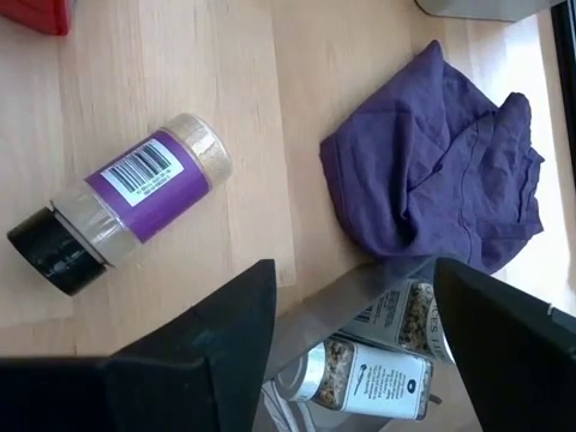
What depth does the camera see the point at x=421, y=391 at? -> approximately 10.7in
Find the distance between the point at x=492, y=319 and the camera. -> approximately 2.9in
how about the point at x=65, y=298, is it farther than 5in from the camera -> yep
The point at x=168, y=150 to the point at x=102, y=131, how far? -> approximately 2.3in
How far is the point at x=421, y=391 from the point at x=65, y=298? -> approximately 9.4in
Check whether the point at x=417, y=30 lies at a greater depth than the point at x=168, y=150. -> yep
